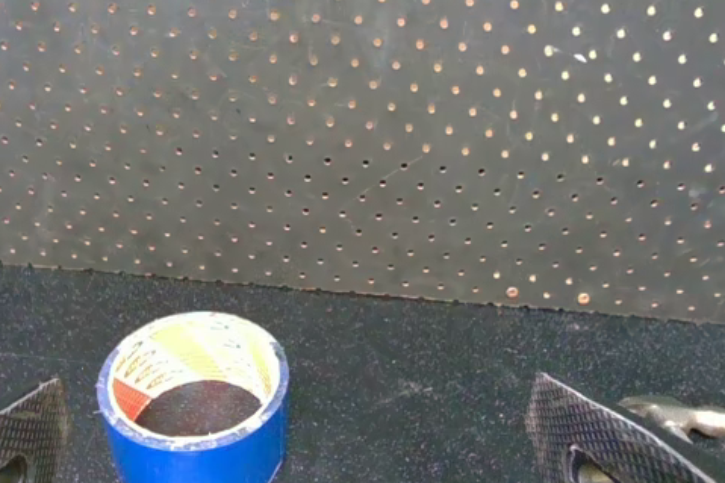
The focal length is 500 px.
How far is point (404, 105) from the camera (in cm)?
31.2
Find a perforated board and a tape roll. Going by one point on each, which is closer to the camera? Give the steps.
Perforated board: pixel (463, 127), depth ≈ 31.4 cm
Tape roll: pixel (191, 349), depth ≈ 27.6 cm
Depths: 27.6 < 31.4
Closer: tape roll
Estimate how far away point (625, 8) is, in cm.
27.4
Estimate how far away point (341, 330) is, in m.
0.343
